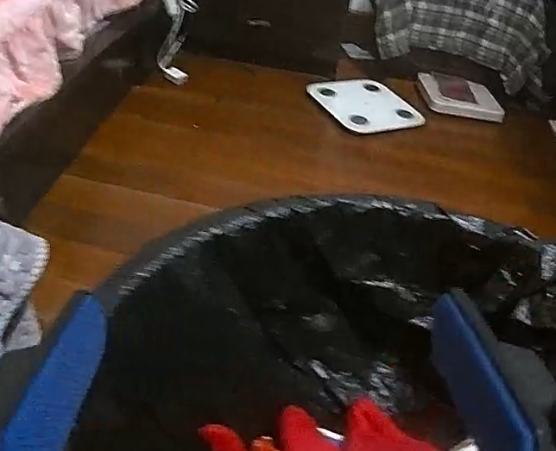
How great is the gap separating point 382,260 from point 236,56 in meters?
1.498

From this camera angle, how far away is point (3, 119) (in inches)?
31.63

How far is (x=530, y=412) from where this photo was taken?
7.8cm

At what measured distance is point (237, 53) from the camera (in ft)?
5.638

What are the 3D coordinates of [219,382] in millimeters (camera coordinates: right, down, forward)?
(-35, 97, 317)

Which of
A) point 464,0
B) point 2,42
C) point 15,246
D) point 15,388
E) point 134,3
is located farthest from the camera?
point 464,0

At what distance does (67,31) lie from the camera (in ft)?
3.342

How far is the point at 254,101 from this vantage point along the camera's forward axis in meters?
1.558

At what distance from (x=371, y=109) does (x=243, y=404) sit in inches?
54.22

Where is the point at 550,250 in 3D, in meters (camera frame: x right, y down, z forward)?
(0.179, 0.020, 0.318)

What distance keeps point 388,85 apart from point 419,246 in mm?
1495

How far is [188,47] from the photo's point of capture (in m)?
1.726

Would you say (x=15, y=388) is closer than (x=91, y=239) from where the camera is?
Yes

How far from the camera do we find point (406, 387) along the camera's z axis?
1.265 feet

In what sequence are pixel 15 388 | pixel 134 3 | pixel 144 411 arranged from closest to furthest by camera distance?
pixel 15 388 → pixel 144 411 → pixel 134 3

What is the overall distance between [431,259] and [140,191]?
2.977 ft

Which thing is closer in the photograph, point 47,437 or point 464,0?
point 47,437

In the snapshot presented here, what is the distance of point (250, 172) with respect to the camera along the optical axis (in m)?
1.284

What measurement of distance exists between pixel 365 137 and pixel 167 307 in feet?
4.152

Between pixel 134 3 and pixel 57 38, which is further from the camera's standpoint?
pixel 134 3

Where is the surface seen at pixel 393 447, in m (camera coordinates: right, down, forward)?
(0.079, 0.154, 0.338)

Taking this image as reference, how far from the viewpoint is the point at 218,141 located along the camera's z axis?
136.9 centimetres

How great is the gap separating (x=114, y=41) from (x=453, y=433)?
47.08 inches
